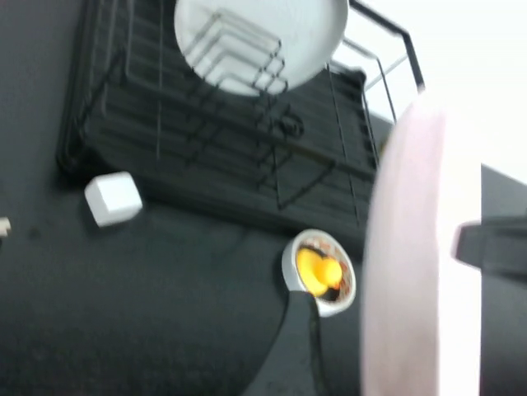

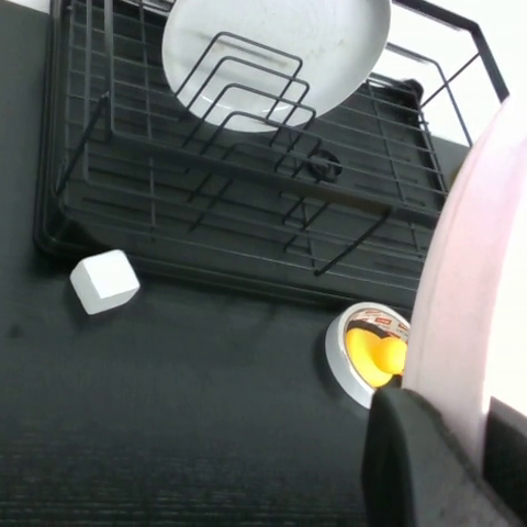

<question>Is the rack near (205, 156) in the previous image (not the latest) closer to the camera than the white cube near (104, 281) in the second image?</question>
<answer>no</answer>
